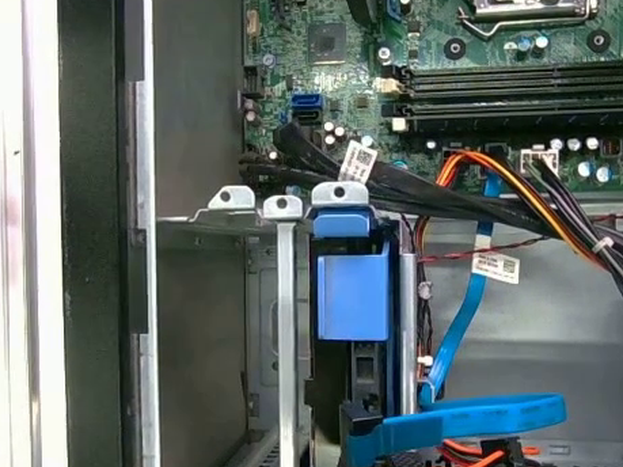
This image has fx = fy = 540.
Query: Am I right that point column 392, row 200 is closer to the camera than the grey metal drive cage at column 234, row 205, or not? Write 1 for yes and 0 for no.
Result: 0
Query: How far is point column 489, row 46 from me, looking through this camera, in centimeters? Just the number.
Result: 29.7
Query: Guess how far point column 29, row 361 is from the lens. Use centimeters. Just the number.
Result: 37.0
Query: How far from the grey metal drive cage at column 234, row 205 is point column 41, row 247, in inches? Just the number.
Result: 10.0
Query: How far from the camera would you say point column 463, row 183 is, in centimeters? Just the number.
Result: 28.6
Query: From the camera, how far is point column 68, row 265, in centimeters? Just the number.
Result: 16.6
